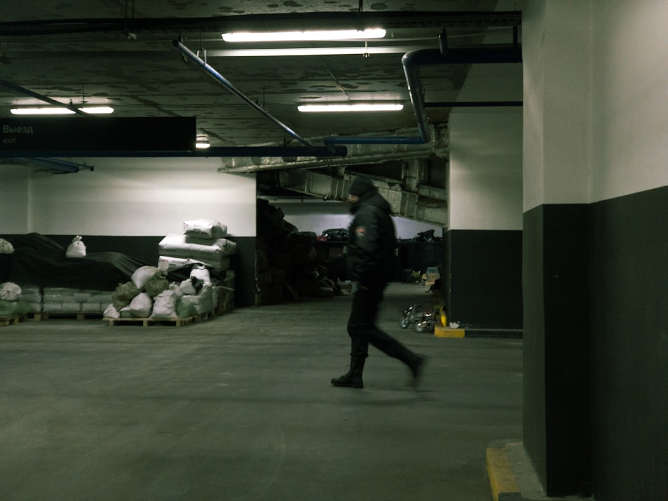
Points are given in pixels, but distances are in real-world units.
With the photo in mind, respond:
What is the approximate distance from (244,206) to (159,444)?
10.6 meters

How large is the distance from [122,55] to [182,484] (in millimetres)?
5772

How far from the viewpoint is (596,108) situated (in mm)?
2850

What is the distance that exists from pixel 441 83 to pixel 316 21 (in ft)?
12.6

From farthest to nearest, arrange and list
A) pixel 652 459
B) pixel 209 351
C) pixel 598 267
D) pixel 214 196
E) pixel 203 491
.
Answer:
pixel 214 196, pixel 209 351, pixel 203 491, pixel 598 267, pixel 652 459

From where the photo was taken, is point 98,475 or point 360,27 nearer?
point 98,475

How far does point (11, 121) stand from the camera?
8.91 meters

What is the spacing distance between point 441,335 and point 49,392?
18.1 ft

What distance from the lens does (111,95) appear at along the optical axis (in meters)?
10.1

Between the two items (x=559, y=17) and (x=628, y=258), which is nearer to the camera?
(x=628, y=258)

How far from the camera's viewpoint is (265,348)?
8367 millimetres

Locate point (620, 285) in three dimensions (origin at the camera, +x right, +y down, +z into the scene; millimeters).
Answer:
(1065, 131, 2494)

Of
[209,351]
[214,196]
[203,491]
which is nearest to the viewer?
[203,491]

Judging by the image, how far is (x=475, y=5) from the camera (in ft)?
20.5

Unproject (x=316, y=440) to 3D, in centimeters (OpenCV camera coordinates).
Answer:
(-11, 120, 422)

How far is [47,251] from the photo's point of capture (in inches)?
470

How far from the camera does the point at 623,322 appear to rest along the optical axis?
8.09 ft

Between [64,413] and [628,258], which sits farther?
[64,413]

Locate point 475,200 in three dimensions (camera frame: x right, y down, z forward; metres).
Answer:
(2.06, -0.74, 9.79)

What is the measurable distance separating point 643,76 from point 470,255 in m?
7.55

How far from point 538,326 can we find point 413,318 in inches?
291

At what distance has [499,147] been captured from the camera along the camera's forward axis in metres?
9.73

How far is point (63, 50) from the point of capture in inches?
302
